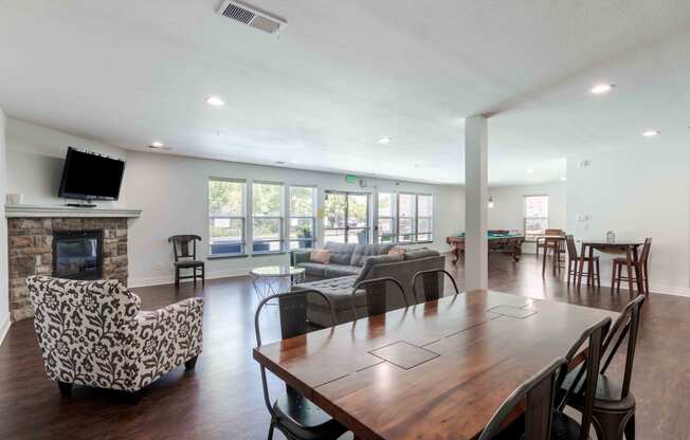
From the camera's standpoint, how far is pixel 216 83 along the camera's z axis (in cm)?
318

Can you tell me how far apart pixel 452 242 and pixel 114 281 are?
30.3 ft

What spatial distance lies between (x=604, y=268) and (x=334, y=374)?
7.04 m

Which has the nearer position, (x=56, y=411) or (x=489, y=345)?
(x=489, y=345)

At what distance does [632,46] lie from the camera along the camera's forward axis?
242cm

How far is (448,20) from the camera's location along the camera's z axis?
6.98 ft

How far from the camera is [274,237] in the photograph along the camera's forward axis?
8.22 meters

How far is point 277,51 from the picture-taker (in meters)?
2.55

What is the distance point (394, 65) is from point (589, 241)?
557 cm

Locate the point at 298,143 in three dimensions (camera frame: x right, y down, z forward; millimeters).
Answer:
(-736, -1226, 5629)

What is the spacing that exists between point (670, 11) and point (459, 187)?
1135cm

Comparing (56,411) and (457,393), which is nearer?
(457,393)

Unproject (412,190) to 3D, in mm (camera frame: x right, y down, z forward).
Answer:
(2230, -966, 11688)

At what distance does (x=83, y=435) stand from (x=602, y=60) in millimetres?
4325

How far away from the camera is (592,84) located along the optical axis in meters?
3.12

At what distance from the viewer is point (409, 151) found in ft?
21.0

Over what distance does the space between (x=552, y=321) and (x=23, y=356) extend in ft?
14.2

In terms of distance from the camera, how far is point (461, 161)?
734cm

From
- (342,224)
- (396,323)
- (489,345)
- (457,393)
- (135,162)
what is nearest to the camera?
(457,393)

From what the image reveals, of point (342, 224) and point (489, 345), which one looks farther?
point (342, 224)

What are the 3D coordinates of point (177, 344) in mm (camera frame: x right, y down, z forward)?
(-1305, 968, 2740)

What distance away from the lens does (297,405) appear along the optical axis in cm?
157

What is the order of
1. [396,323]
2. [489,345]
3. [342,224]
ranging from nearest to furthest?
[489,345]
[396,323]
[342,224]
